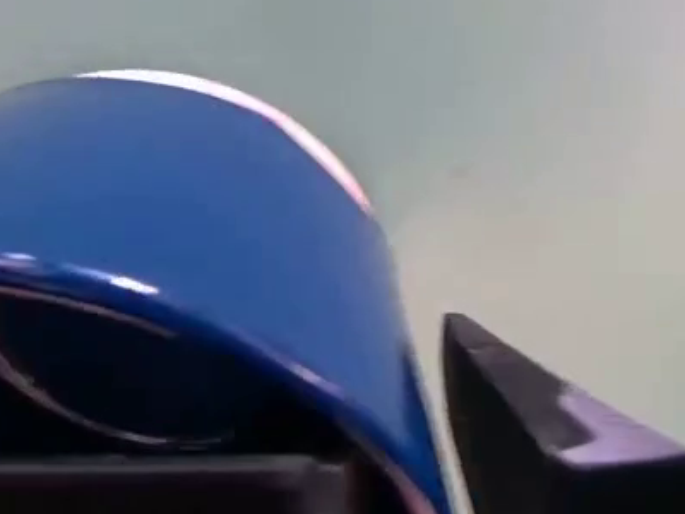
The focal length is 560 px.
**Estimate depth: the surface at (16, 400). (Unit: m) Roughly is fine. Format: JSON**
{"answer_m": 0.14}

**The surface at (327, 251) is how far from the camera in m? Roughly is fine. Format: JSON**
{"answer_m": 0.10}

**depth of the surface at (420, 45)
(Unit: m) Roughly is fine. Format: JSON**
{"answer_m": 0.13}

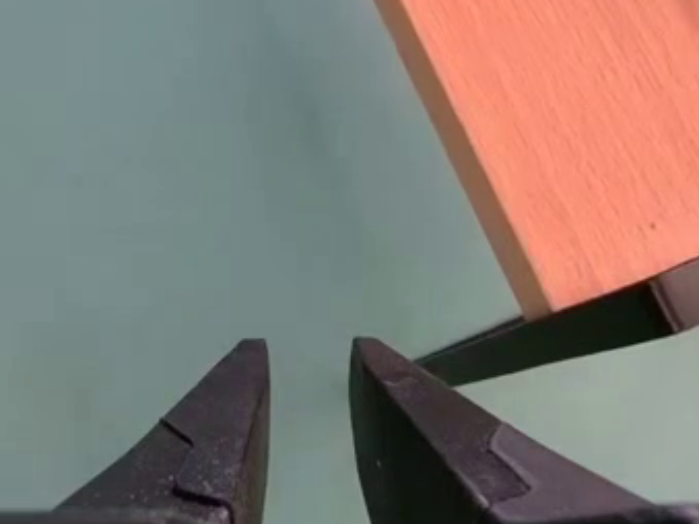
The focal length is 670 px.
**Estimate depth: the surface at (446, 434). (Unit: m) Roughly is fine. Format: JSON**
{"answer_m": 0.08}

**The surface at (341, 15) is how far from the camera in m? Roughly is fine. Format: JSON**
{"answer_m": 0.35}

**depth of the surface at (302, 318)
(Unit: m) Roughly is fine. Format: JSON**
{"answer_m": 0.30}

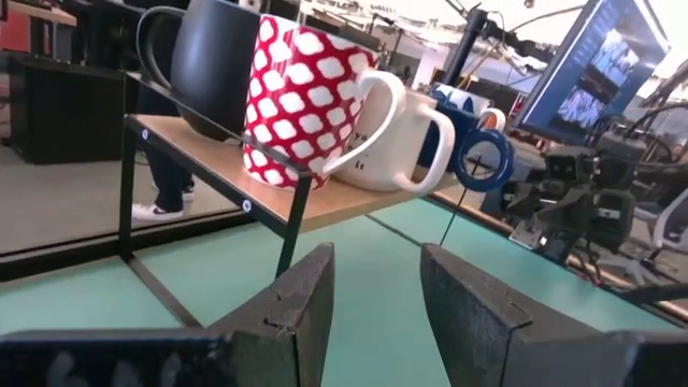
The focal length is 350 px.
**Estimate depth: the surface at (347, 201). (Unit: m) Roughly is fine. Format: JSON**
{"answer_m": 0.26}

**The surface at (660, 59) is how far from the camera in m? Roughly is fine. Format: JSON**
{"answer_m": 1.22}

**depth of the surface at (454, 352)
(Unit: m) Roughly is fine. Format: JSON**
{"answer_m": 0.08}

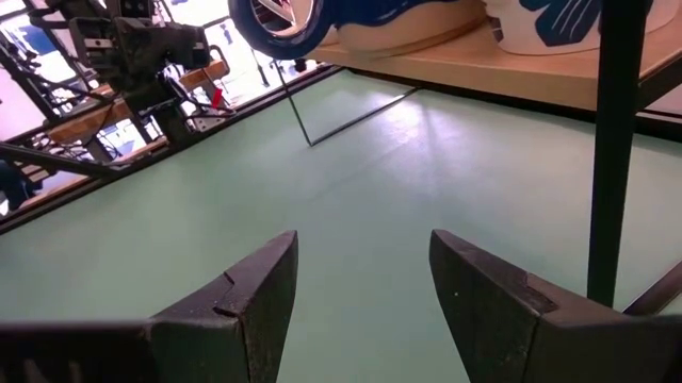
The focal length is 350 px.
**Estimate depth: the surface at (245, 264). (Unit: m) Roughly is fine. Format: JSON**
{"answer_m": 0.08}

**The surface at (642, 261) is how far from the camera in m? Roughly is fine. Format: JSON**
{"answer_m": 0.22}

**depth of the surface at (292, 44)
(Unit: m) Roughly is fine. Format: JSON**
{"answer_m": 0.22}

